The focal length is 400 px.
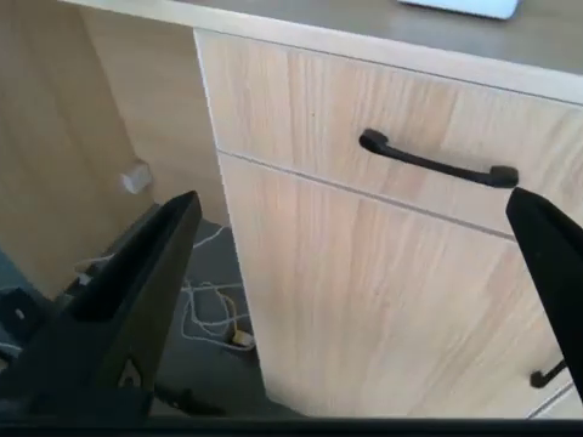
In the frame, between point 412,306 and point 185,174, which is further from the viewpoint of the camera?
point 185,174

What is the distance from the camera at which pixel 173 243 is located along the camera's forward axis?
0.338ft

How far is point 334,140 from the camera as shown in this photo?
0.360 m

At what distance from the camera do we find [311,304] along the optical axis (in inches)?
23.15

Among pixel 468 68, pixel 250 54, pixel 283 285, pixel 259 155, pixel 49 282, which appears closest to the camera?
pixel 468 68

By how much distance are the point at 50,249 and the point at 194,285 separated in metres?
0.431

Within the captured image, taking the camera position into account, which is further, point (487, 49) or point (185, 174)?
point (185, 174)

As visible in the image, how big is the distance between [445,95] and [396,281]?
10.06 inches

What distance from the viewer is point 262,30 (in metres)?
0.314

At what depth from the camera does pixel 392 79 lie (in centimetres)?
29.3

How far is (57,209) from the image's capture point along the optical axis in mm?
1212

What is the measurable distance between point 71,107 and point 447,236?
1.107m

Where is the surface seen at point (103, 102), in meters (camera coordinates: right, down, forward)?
(-0.546, -0.339, 1.212)

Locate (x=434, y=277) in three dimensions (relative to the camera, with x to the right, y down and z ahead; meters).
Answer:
(0.162, 0.068, 0.439)

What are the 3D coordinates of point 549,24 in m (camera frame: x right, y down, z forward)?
(0.196, -0.148, 0.284)

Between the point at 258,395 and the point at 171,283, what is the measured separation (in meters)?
1.134

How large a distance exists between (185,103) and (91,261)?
668 millimetres

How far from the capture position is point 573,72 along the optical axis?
23.8cm

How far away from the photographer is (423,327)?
522 mm

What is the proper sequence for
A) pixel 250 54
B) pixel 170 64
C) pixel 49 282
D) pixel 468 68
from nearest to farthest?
pixel 468 68
pixel 250 54
pixel 170 64
pixel 49 282

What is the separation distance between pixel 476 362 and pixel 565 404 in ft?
0.438

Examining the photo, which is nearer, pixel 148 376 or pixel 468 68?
pixel 148 376

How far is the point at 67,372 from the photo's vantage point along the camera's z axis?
2.62 inches
